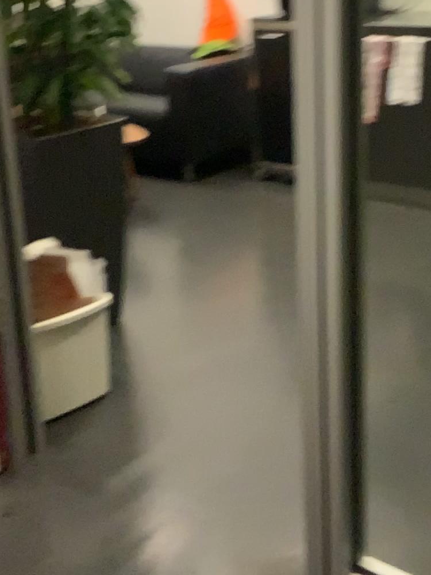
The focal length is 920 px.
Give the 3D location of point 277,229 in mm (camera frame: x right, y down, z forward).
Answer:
(288, -272, 4272)

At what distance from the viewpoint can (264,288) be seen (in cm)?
363

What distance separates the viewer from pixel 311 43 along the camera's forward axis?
5.00 ft

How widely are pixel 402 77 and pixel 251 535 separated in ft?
9.22

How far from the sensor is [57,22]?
2.91 m

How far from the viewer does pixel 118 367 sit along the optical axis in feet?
9.99

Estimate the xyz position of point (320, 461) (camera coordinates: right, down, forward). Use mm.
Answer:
(201, 329, 1795)

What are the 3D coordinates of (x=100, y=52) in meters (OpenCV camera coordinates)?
(-0.38, -0.77, 2.98)

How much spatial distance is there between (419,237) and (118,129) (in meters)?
1.53

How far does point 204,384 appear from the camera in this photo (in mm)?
2922

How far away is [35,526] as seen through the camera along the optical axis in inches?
89.1

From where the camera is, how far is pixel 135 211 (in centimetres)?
452

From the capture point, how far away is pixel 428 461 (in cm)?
244

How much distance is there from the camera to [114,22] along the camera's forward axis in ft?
9.74
